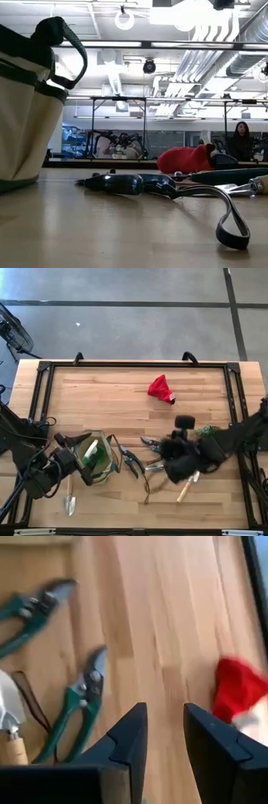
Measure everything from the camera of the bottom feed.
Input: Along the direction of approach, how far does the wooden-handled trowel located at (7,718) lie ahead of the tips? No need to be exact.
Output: 13 cm in the pointing direction.
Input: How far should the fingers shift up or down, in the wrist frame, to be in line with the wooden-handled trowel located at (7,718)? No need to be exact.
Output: Should be 9 cm down.
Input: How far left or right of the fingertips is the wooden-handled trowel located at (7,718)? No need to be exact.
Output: That's 16 cm left.
